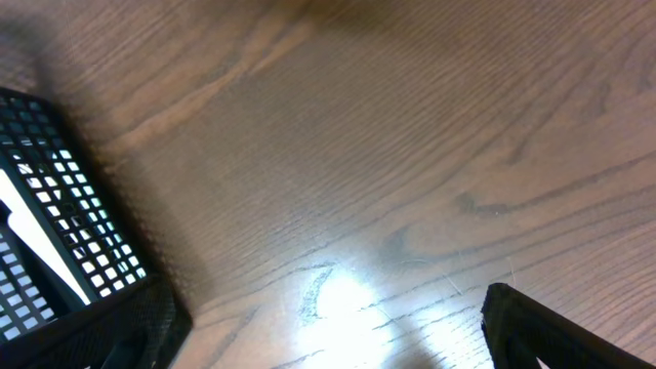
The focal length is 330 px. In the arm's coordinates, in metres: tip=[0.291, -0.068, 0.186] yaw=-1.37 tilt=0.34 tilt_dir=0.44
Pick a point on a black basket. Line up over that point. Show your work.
Black basket: at (65, 231)
Going straight down, the gripper lands at: (345, 201)
Offset right in the picture ≈ -0.203 m
Offset up in the picture ≈ -0.014 m
Picture right, in the arm's axes = (cos(yaw), sin(yaw)) = (cos(-1.37), sin(-1.37)) = (0.199, -0.980)
Picture up, in the arm's axes = (-sin(yaw), cos(yaw)) = (0.980, 0.199)
Move = offset right · picture right + offset up · picture up = -0.203 · (0.199, -0.980) + (-0.014) · (0.980, 0.199) = (-0.054, 0.196) m
Target = tip + move = (0.291, -0.068) + (-0.054, 0.196) = (0.237, 0.128) m
Distance to move = √((-0.054)² + 0.196²) = 0.203 m
Lined up before moving (within 0.02 m)? 0.203 ≥ 0.02, so no
